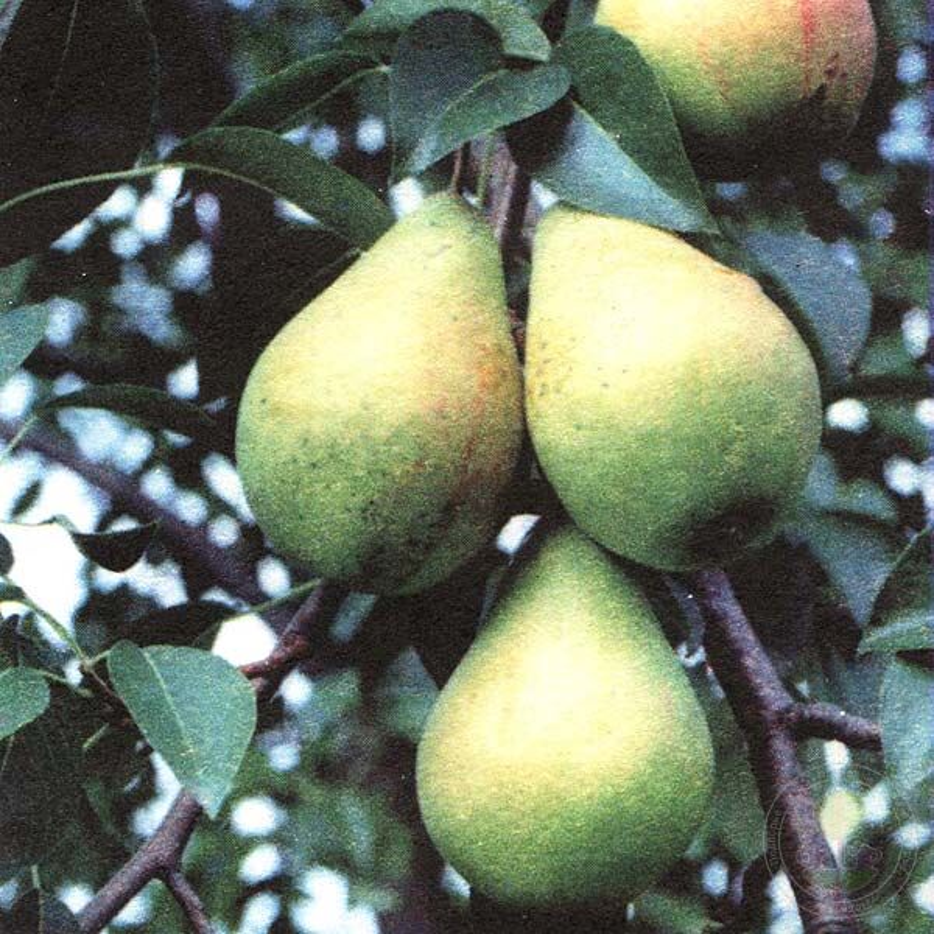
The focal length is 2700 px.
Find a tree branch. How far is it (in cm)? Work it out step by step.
Location: (145, 864)
Edge pixels: (84, 930), (198, 804)
Size in pixels = sqrt((198 - 84)^2 + (930 - 804)^2) = 170 px
True size ≈ 4.0 cm
Distance from the camera = focal length * true size / size in pixels = 2700 * 4.0 / 170 = 63.5 cm
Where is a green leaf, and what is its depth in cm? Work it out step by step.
Location: (290, 178)
Edge pixels: (193, 136), (391, 224)
Size in pixels = sqrt((391 - 193)^2 + (224 - 136)^2) = 217 px
True size ≈ 5.3 cm
Distance from the camera = focal length * true size / size in pixels = 2700 * 5.3 / 217 = 65.9 cm
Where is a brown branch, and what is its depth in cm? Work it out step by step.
Location: (508, 201)
Edge pixels: (505, 143), (511, 256)
Size in pixels = sqrt((511 - 505)^2 + (256 - 143)^2) = 113 px
True size ≈ 2.9 cm
Distance from the camera = focal length * true size / size in pixels = 2700 * 2.9 / 113 = 69.3 cm
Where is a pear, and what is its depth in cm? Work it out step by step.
Location: (389, 410)
Edge pixels: (333, 578), (455, 198)
Size in pixels = sqrt((455 - 333)^2 + (578 - 198)^2) = 399 px
True size ≈ 9.1 cm
Distance from the camera = focal length * true size / size in pixels = 2700 * 9.1 / 399 = 61.6 cm
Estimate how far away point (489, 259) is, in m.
0.658
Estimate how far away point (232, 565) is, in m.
0.837
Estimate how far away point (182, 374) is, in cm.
86.1
